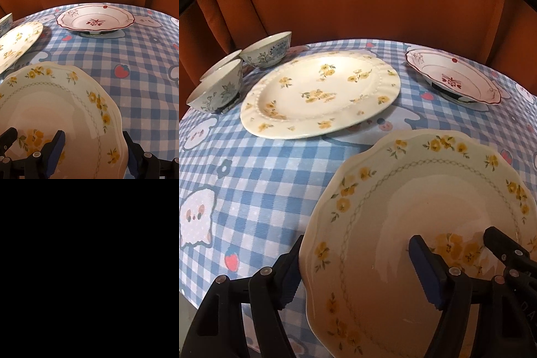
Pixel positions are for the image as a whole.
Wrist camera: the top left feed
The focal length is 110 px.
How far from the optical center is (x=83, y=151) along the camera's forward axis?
0.105 metres

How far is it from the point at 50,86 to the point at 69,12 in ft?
0.734

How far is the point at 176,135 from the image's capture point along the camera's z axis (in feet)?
0.356

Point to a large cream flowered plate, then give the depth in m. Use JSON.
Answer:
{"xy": [8, 48], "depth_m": 0.229}

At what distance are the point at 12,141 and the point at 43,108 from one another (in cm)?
6.2

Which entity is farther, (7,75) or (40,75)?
(7,75)

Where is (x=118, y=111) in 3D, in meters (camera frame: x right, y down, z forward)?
(0.027, 0.020, 0.099)

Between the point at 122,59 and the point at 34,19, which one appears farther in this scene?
the point at 34,19

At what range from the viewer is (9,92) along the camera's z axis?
0.134 meters

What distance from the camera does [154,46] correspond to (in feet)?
0.637

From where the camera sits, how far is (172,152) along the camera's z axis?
0.323 ft

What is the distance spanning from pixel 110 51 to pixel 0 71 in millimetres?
201

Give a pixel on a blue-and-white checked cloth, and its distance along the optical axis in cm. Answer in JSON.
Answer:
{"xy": [155, 89], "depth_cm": 14.5}

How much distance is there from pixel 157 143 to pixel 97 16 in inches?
12.01

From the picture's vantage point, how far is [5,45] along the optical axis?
0.232 m

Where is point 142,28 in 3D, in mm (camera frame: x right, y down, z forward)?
(134, -164, 231)

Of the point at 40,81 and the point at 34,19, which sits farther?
the point at 34,19

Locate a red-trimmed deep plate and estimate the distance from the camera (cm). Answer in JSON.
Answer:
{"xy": [94, 19], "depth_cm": 24.2}

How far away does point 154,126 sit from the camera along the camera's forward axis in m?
0.119

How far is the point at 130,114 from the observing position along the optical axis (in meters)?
0.130
